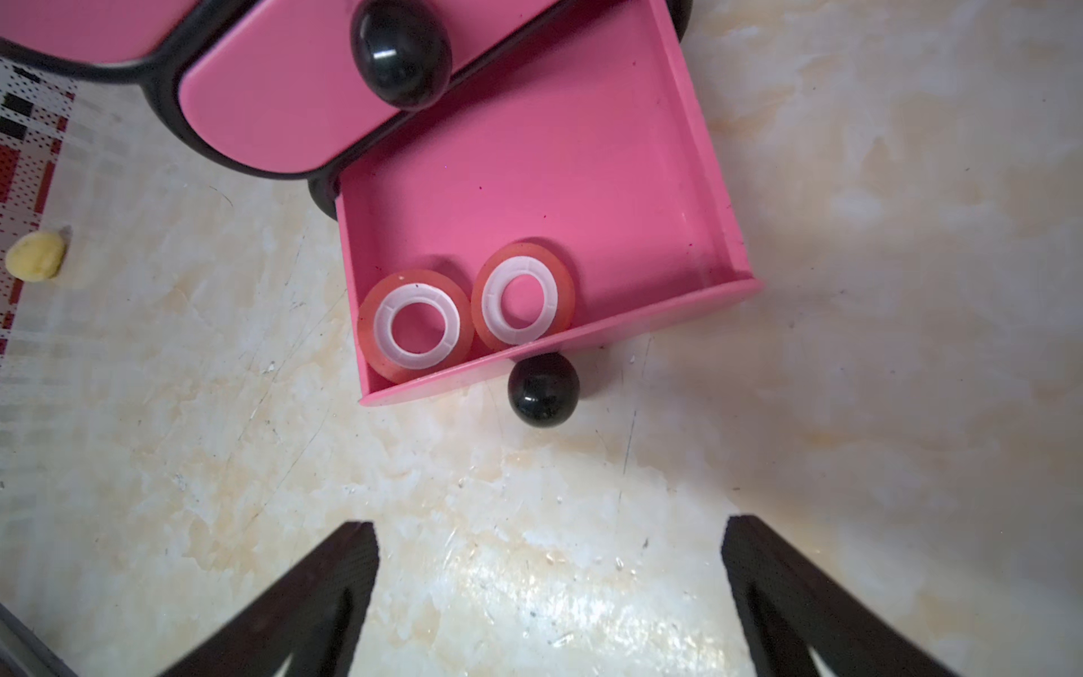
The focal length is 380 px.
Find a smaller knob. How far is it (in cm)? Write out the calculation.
Position in the image: (400, 43)
Edges: (353, 55), (450, 55)
Size in the image = 450 - 353 = 97 px
Physical size ~ 3.1 cm
Distance = focal length * physical size / size in the image = 380 * 3.1 / 97 = 12.1 cm
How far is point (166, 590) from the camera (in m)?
0.275
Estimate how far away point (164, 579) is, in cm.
27.7
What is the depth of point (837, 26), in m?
0.167
